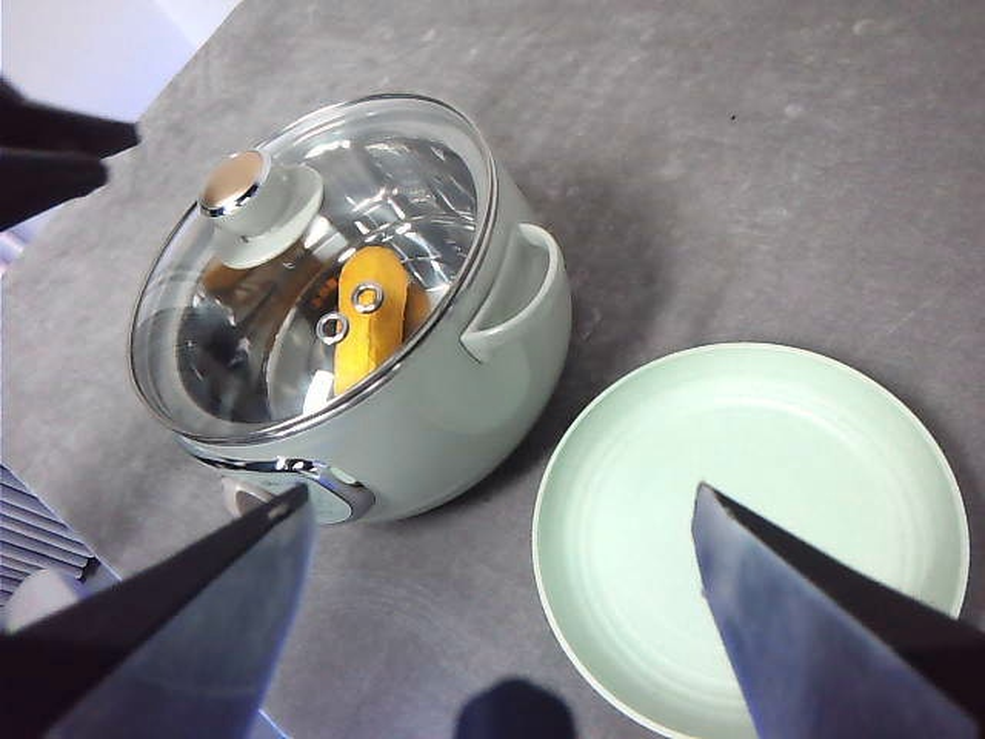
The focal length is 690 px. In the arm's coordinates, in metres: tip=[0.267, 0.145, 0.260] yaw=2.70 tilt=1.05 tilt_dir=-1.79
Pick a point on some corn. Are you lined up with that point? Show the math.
Corn: at (371, 330)
Where the gripper would land if it went straight down: (690, 732)
Offset right in the image ≈ -0.143 m
Offset up in the image ≈ 0.208 m
Image right, in the arm's axes = (cos(yaw), sin(yaw)) = (cos(2.70), sin(2.70)) = (-0.904, 0.427)
Image up, in the arm's axes = (-sin(yaw), cos(yaw)) = (-0.427, -0.904)
Move = offset right × image right + offset up × image up = -0.143 × (-0.904, 0.427) + 0.208 × (-0.427, -0.904) = (0.040, -0.249) m
Target = tip + move = (0.267, 0.145) + (0.040, -0.249) = (0.307, -0.104) m
Distance to move = √(0.040² + (-0.249)²) = 0.252 m
Lined up (within 0.02 m)? 0.252 ≥ 0.02, so no
